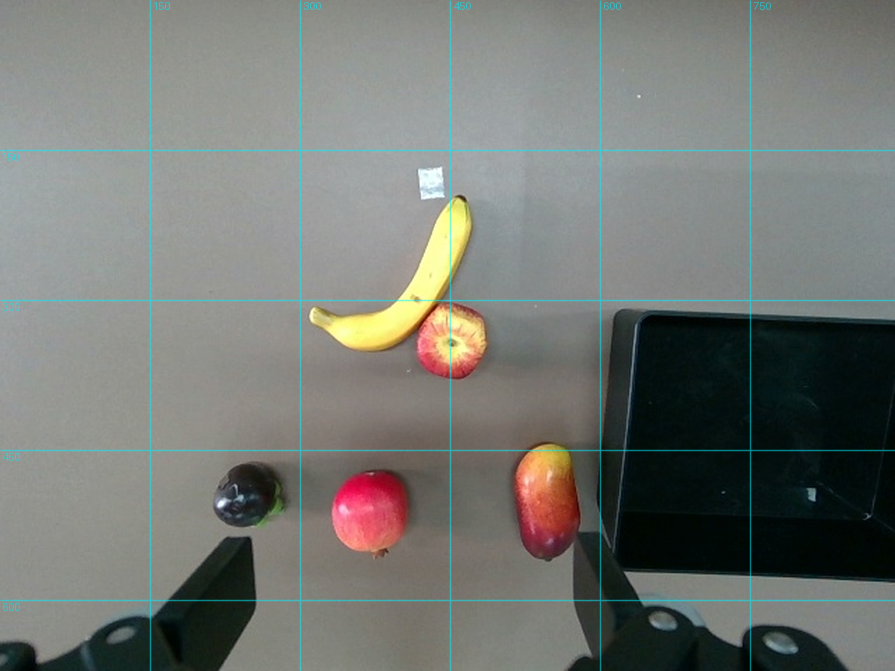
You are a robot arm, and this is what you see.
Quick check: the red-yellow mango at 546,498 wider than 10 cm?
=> No.
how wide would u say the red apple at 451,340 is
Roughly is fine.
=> About 6 cm.
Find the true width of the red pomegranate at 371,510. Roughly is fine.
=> About 8 cm.
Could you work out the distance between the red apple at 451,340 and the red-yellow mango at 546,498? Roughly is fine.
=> About 18 cm.
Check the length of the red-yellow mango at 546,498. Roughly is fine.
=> About 11 cm.
